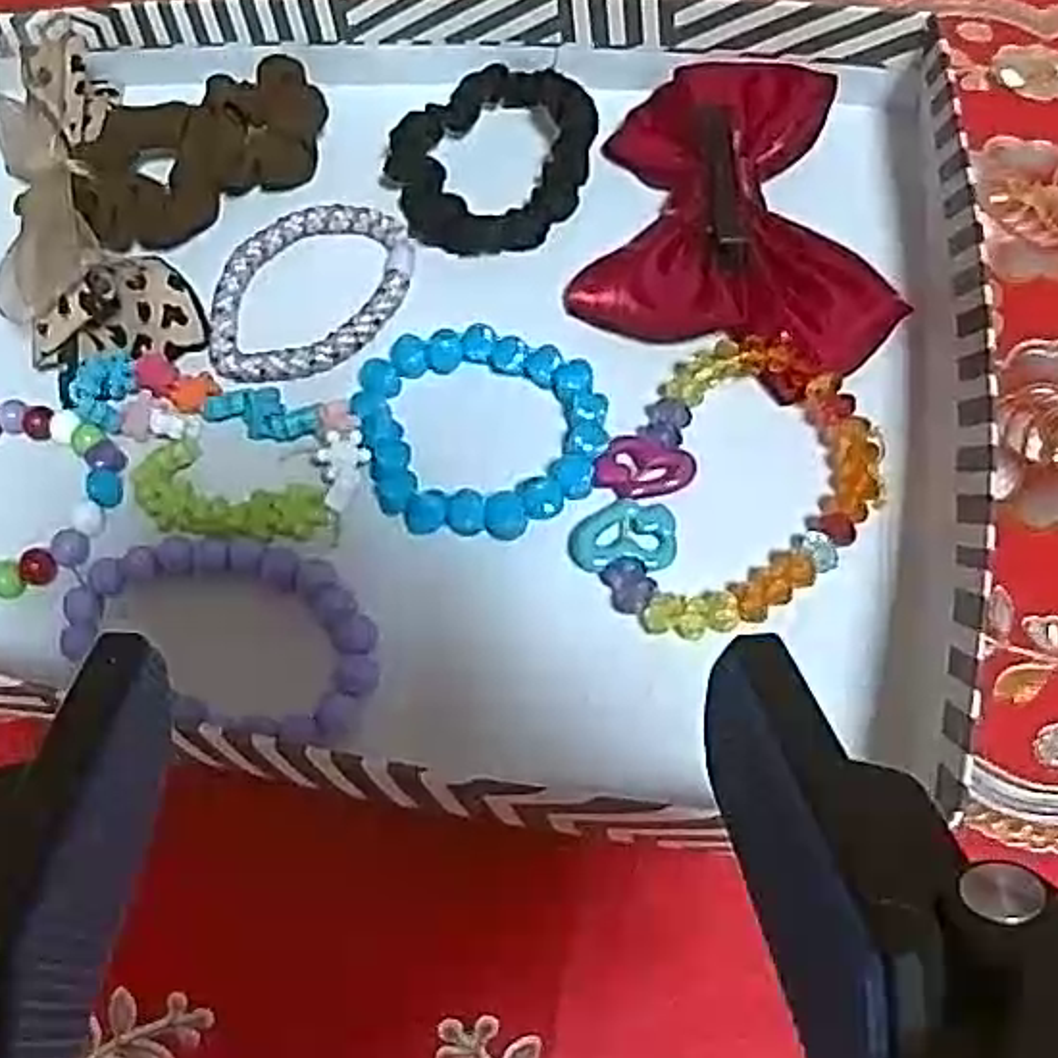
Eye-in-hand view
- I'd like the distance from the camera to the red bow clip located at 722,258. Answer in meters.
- The red bow clip located at 722,258 sits about 0.291 m away.
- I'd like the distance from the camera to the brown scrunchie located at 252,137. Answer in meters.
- The brown scrunchie located at 252,137 sits about 0.346 m away.
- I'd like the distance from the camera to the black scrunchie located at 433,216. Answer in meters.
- The black scrunchie located at 433,216 sits about 0.328 m away.
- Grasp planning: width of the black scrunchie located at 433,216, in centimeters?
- 5.8 cm wide.
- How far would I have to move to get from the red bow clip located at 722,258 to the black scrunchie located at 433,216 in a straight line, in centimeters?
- About 8.2 cm apart.
